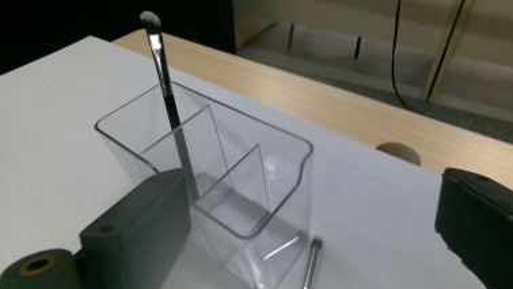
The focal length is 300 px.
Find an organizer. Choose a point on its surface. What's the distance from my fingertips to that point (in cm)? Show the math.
Where the fingertips would meet: at (310, 184), depth ≈ 11.2 cm
Organizer: at (250, 159), depth ≈ 18.9 cm
Forward = object depth - fingertip depth = 18.9 - 11.2 = 7.7 cm
Right of the fingertips ≈ -3.2 cm
Down from the fingertips ≈ -1.1 cm
Total distance = sqrt(forward^2 + right^2 + down^2) = sqrt(7.7^2 + (-3.2)^2 + (-1.1)^2) = 8.4 cm
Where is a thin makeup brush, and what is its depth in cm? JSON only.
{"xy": [151, 21], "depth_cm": 19.1}
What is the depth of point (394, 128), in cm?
34.4
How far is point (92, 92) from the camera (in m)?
0.389
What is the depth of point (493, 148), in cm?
31.5
